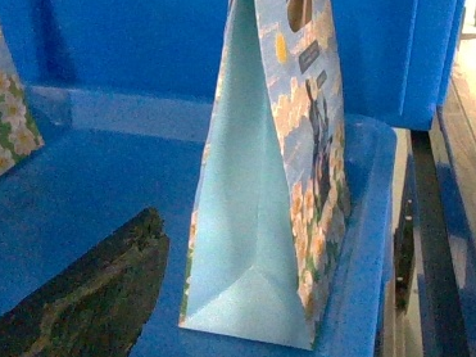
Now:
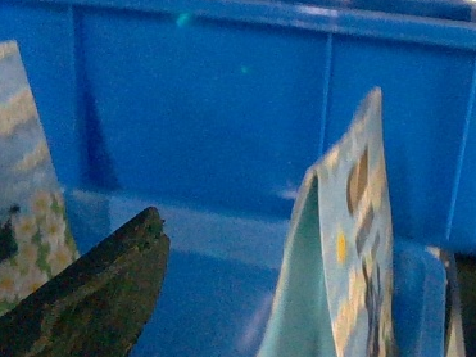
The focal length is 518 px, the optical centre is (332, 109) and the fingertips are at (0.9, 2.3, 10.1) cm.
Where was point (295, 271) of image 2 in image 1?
[235, 55]
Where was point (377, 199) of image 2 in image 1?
[324, 42]
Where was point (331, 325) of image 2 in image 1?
[271, 108]
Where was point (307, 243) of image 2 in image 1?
[244, 27]
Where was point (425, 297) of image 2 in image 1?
[375, 158]
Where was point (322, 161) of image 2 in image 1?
out of view
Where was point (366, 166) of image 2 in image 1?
out of view
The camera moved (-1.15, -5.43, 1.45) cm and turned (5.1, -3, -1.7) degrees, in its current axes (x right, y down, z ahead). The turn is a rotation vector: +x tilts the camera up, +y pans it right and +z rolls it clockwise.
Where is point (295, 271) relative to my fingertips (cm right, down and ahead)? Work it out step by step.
Same point in image 1: (235, 55)
Lens distortion: small
Without the rotation = (235, 55) rotated by (-5.1, 3, 1.7) degrees = (264, 99)
Disparity in y = 99 - 271 = -172 px
Pixels from centre = 99 - 109 = -10 px
Depth = (focal length × move down - pixels from centre × move ahead) / disparity = (518 × (-5.43) - (-10) × 1.45) / (-172) = (-2812.74 - (-14.5)) / (-172) = -2798.24 / (-172) = 16.3 cm
Right of the camera = (x - centre x) × depth / focal length = (295 - 332) × 16.3 / 518 = -1.2 cm
Down from the camera = (y - centre y) × depth / focal length = (271 - 109) × 16.3 / 518 = 5.1 cm
Offset = (right, down, depth) - fingertips = (-1.2, 5.1, 16.3) - (0.9, 2.3, 10.1) = (-2.1, 2.8, 6.2) cm
Between the fingers? no
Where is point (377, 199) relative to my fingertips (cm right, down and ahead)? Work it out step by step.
Same point in image 1: (324, 42)
Lens distortion: small
Without the rotation = (324, 42) rotated by (-5.1, 3, 1.7) degrees = (352, 89)
Disparity in y = 89 - 199 = -110 px
Pixels from centre = 89 - 109 = -20 px
Depth = (focal length × move down - pixels from centre × move ahead) / disparity = (518 × (-5.43) - (-20) × 1.45) / (-110) = (-2812.74 - (-29)) / (-110) = -2783.74 / (-110) = 25.3 cm
Right of the camera = (x - centre x) × depth / focal length = (377 - 332) × 25.3 / 518 = 2.2 cm
Down from the camera = (y - centre y) × depth / focal length = (199 - 109) × 25.3 / 518 = 4.4 cm
Offset = (right, down, depth) - fingertips = (2.2, 4.4, 25.3) - (0.9, 2.3, 10.1) = (1.3, 2.1, 15.2) cm
Between the fingers? no
